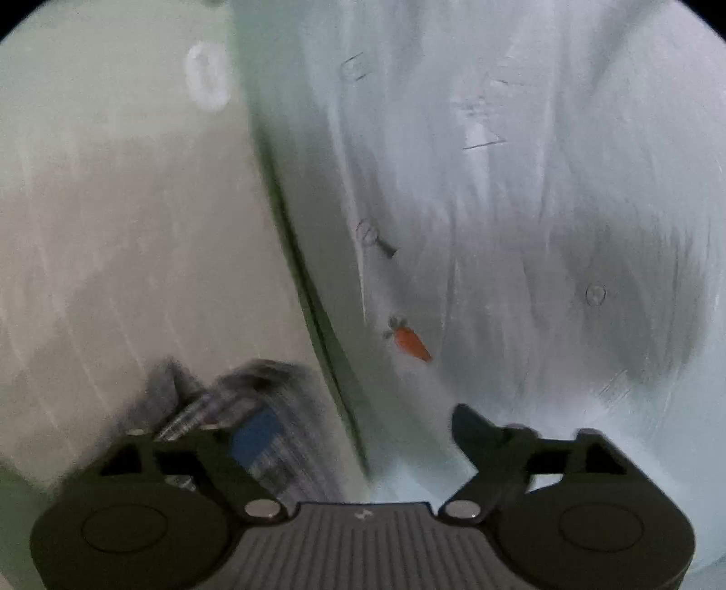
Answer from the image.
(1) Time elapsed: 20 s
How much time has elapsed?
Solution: 20 seconds have elapsed.
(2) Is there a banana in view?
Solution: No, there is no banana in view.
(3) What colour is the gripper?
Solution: Black.
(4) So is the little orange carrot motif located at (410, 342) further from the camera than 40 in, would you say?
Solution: No
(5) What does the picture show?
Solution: A black gripper is over a pale fabric with small printed motifs, with a dark checked cloth on a beige surface to the left.
